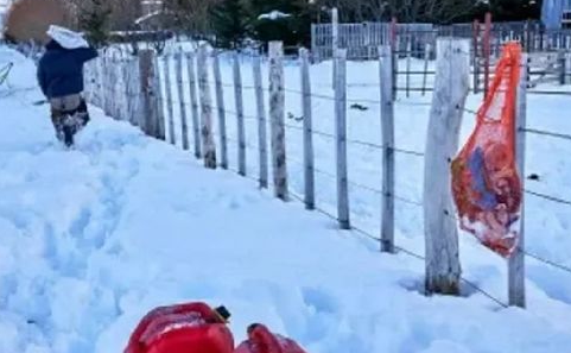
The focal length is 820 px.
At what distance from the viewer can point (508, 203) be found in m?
3.83

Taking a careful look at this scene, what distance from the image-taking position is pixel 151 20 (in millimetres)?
51835

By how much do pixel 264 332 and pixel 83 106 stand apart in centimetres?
947

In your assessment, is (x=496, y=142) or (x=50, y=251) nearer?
(x=496, y=142)

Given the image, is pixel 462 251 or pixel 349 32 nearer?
pixel 462 251

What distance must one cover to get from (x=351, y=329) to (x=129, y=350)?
1214 millimetres

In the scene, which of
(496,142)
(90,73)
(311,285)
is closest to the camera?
(496,142)

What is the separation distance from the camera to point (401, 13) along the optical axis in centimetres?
4240

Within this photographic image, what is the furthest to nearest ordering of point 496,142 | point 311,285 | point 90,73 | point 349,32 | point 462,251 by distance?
point 349,32
point 90,73
point 462,251
point 311,285
point 496,142

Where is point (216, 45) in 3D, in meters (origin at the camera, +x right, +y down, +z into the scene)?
(-3.29, -6.23, 39.27)

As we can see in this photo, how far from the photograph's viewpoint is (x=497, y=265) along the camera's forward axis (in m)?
5.27

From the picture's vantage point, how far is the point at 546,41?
92.7ft

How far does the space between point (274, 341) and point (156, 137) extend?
1010 cm

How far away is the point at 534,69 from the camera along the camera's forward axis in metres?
22.7

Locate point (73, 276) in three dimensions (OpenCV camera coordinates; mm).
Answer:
(-1365, 640, 5279)

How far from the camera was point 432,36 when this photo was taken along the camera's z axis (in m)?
27.3

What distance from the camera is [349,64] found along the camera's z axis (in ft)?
92.4

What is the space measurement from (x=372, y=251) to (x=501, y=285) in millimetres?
1019

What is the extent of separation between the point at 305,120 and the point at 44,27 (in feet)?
221

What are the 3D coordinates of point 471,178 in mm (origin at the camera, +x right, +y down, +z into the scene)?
(886, 11, 3928)

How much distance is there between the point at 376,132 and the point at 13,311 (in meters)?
10.6

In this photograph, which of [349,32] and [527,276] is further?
[349,32]

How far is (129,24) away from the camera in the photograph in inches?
2253
